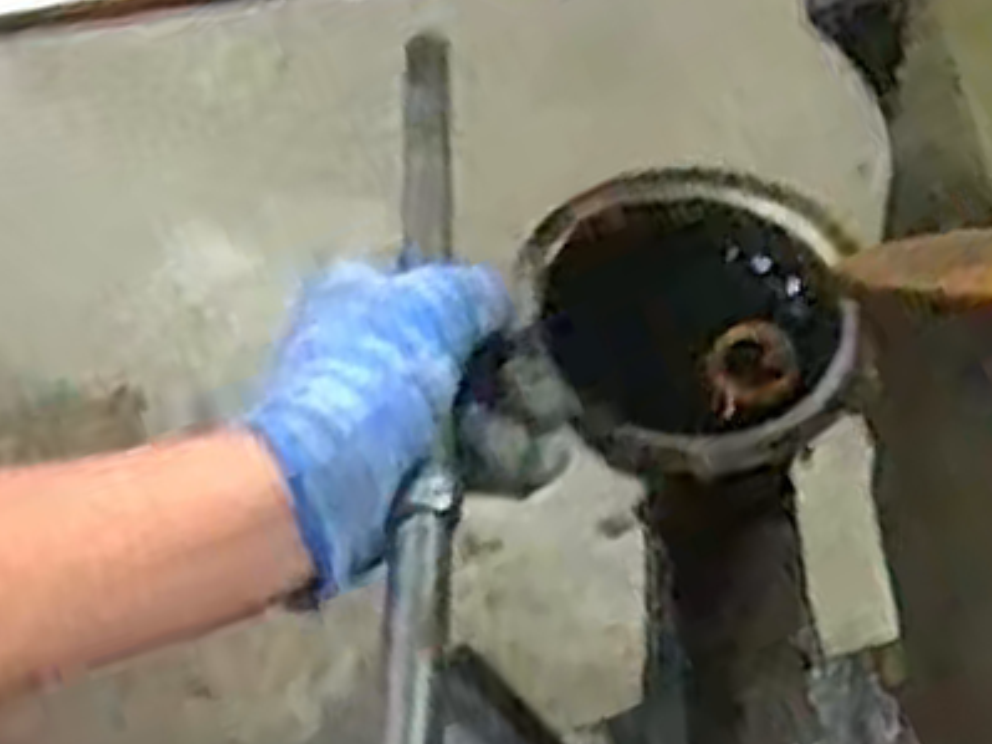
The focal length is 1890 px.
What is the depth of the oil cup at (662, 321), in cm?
69.3
